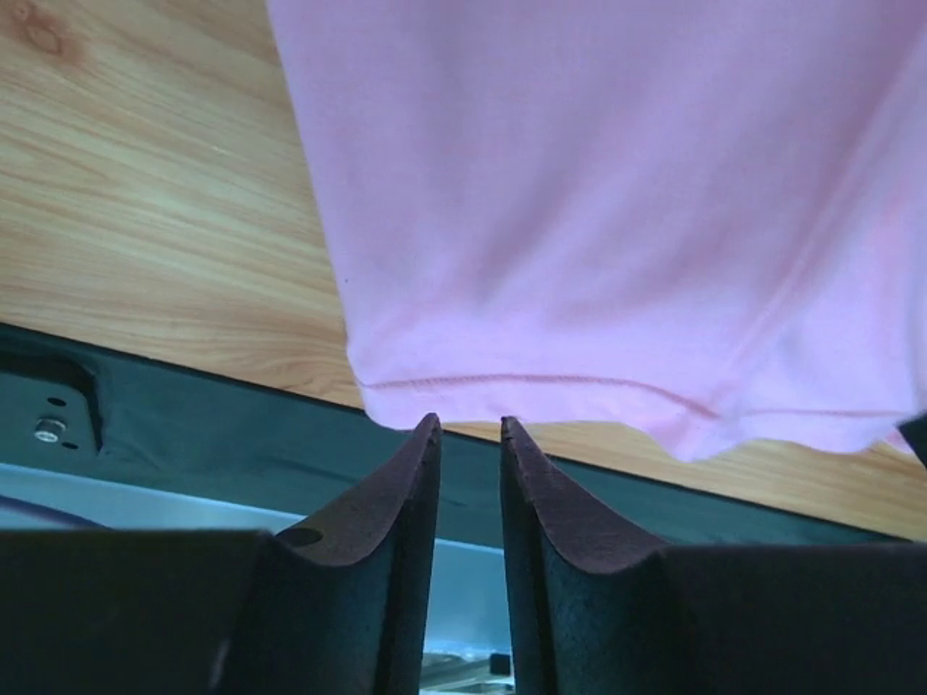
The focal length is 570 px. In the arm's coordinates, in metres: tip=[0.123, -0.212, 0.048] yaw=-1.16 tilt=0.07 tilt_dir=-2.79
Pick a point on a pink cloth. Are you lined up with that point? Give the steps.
Pink cloth: at (642, 213)
Where the gripper would land: (470, 318)
Gap right in the picture ≈ 0.044 m
Gap up in the picture ≈ 0.040 m
Picture right, in the arm's axes = (cos(yaw), sin(yaw)) = (cos(-1.16), sin(-1.16)) = (0.399, -0.917)
Picture up, in the arm's axes = (-sin(yaw), cos(yaw)) = (0.917, 0.399)
Move = gap right · picture right + gap up · picture up = 0.044 · (0.399, -0.917) + 0.040 · (0.917, 0.399) = (0.054, -0.024) m
Goal = tip + move = (0.123, -0.212) + (0.054, -0.024) = (0.177, -0.236) m
Length of the move = √(0.054² + (-0.024)²) = 0.059 m
Lined up (within 0.02 m)? 0.059 ≥ 0.02, so no
